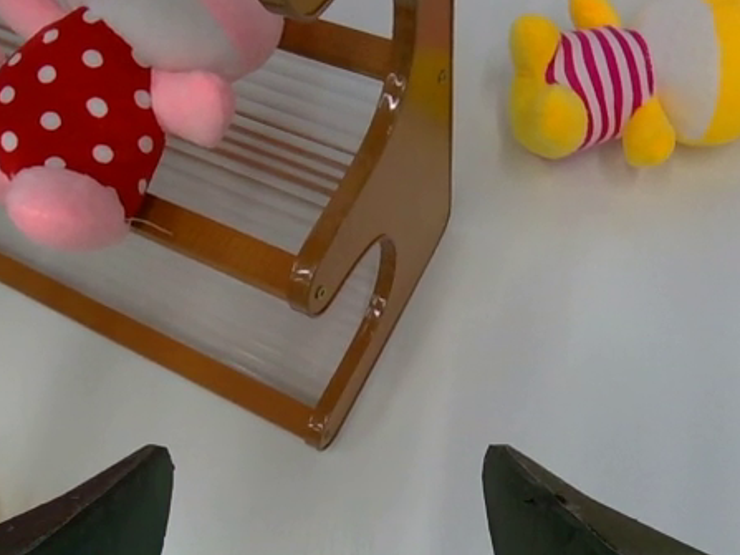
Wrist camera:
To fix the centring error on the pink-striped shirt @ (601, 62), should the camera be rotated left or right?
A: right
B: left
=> A
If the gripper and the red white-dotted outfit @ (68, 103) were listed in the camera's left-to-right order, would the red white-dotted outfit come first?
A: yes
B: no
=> A
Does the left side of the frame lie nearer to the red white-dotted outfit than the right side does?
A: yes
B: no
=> A
